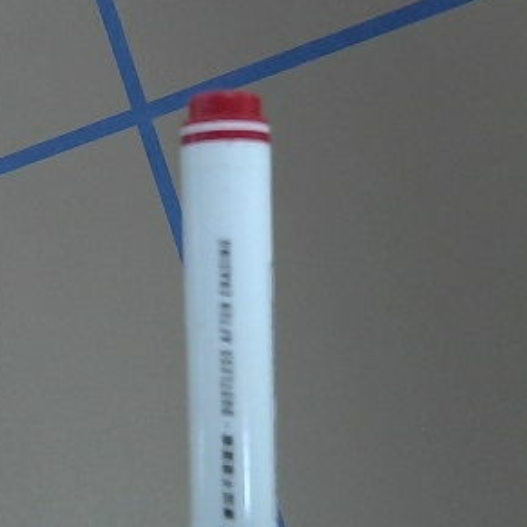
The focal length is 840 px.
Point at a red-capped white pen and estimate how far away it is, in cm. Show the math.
Pixel: (227, 413)
Opposite edges: (189, 397), (274, 396)
Size in the image = √((274 − 189)² + (397 − 396)²) = 85 px
Real size ≈ 1.3 cm
Depth = focal length × real size ÷ size in the image = 840 × 1.3 ÷ 85 = 12.8 cm
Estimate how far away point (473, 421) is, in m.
0.478
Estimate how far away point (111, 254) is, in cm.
51.8
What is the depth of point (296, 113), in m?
0.478
